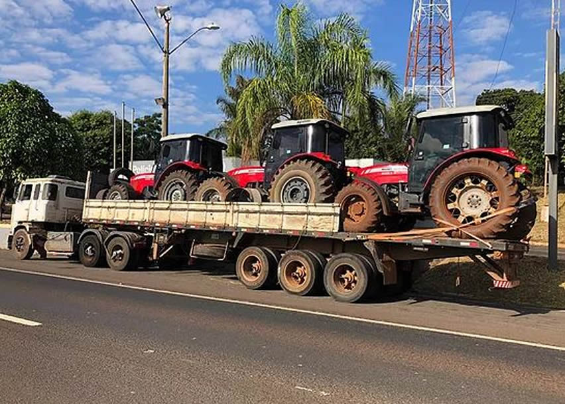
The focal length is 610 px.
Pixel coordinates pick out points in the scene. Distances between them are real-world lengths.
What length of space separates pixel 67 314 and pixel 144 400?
170 inches

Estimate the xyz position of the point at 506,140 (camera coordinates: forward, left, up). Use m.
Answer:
(11.05, -4.07, 1.12)

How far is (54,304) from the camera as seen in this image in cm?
986

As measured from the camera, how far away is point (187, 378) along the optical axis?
5.80 m

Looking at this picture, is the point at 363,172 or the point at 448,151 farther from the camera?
the point at 363,172

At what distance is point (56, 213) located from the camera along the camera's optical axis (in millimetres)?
18516

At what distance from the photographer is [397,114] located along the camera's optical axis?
28.1m

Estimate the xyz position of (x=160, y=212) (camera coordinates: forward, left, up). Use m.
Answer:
(14.51, 2.90, -0.25)

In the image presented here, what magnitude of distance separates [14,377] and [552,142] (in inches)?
461

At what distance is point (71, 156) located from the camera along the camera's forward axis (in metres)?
27.5

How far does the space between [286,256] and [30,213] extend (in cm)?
1029

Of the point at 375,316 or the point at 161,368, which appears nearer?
the point at 161,368

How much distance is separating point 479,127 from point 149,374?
7.35m

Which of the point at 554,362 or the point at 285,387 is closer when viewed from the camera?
the point at 285,387

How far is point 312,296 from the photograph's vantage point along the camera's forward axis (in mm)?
11711

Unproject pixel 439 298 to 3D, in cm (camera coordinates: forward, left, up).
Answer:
(1188, -306, -189)

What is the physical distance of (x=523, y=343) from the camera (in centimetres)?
772

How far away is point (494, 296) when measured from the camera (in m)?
12.3

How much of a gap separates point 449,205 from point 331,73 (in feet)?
39.8

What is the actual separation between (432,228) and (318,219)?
2.09 meters

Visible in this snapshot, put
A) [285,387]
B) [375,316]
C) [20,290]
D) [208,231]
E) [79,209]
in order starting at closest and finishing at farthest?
[285,387] → [375,316] → [20,290] → [208,231] → [79,209]

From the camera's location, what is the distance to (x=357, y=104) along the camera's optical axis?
70.4ft

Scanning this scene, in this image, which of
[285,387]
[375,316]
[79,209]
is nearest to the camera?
[285,387]
